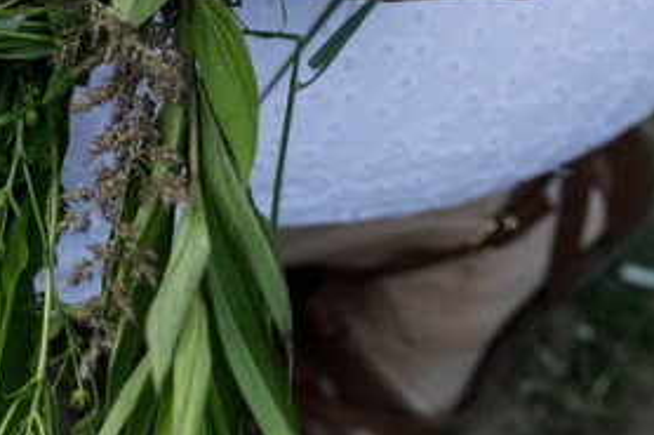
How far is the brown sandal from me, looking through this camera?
about 112.4 centimetres
